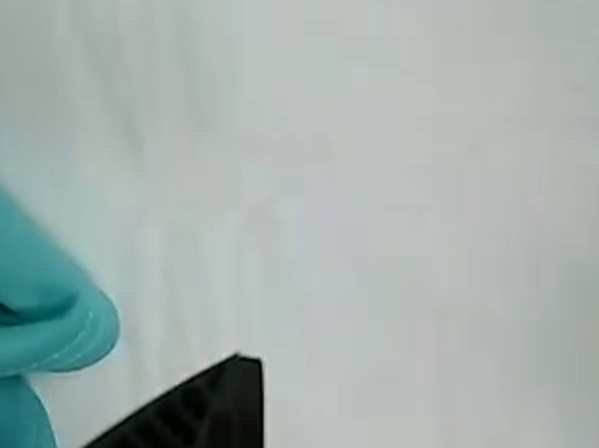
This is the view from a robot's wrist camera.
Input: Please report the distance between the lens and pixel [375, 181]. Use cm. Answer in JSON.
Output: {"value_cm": 23.3}
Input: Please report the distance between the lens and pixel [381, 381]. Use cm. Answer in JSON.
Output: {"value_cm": 24.3}
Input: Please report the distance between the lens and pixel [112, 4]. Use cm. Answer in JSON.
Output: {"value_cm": 22.9}
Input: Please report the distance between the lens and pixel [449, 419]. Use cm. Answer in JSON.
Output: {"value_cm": 24.4}
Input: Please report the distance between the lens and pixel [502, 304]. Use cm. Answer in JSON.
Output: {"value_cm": 23.6}
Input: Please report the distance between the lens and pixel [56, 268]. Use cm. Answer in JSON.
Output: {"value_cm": 21.7}
